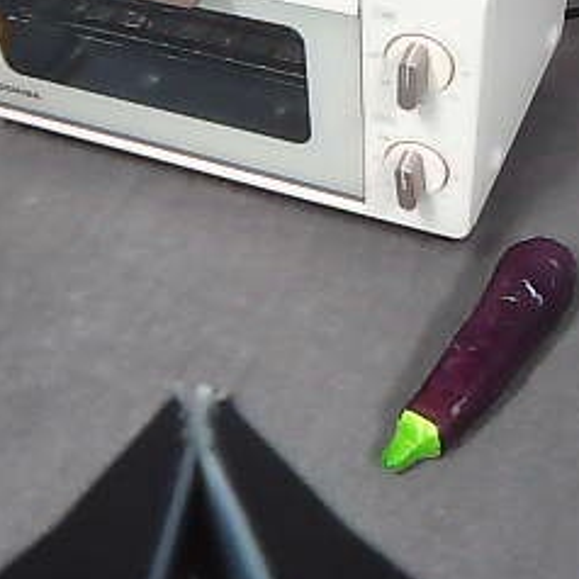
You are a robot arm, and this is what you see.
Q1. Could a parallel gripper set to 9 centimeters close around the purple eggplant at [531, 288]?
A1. Yes

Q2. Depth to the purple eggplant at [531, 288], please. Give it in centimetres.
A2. 59.6 centimeters

